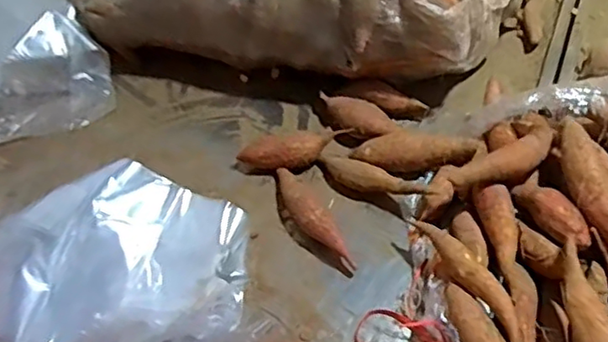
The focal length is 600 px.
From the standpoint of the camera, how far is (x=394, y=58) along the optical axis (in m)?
0.828

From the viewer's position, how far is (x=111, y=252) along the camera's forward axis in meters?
0.753

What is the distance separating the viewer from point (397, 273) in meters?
0.702

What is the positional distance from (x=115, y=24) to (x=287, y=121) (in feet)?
0.915

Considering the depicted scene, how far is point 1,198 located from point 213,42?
355 millimetres

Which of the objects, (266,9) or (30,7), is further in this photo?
(30,7)

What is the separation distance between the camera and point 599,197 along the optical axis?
1.972 feet

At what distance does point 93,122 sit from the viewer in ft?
3.165

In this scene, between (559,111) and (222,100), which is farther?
(222,100)

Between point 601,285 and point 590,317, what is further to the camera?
point 601,285

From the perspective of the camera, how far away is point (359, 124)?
0.824m

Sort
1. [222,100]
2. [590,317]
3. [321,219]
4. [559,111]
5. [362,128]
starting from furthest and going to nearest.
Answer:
[222,100]
[362,128]
[321,219]
[559,111]
[590,317]

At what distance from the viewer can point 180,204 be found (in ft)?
2.576

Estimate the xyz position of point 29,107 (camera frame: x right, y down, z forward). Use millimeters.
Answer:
(-394, -89, 981)

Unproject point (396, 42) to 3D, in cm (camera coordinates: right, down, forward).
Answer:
(12.6, -16.9, 80.3)

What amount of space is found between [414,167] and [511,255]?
19.3cm

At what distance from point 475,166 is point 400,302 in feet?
0.589

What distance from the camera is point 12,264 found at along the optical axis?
0.751m

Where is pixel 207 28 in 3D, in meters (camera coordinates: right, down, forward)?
(-0.128, -0.197, 0.903)

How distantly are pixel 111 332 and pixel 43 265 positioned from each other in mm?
128

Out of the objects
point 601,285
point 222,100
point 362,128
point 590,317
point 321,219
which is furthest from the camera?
point 222,100

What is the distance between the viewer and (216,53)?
0.961m

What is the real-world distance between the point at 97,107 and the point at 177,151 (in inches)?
6.35
